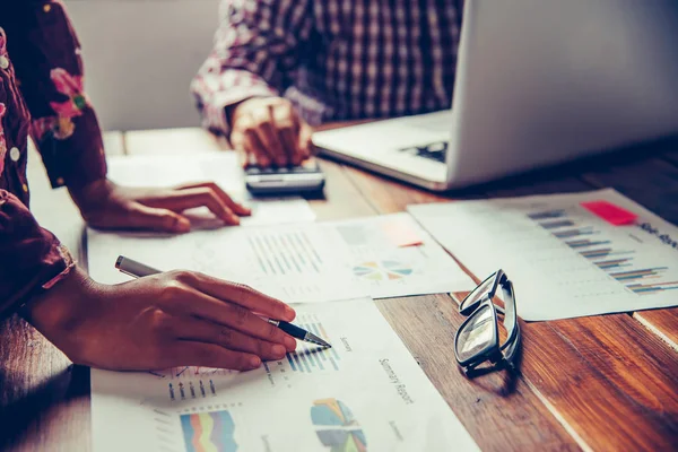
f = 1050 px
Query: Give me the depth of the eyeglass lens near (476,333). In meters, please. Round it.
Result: 0.66 meters.
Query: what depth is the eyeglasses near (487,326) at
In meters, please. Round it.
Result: 0.65 meters.
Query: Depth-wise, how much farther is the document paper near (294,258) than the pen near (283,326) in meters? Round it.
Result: 0.10 meters.
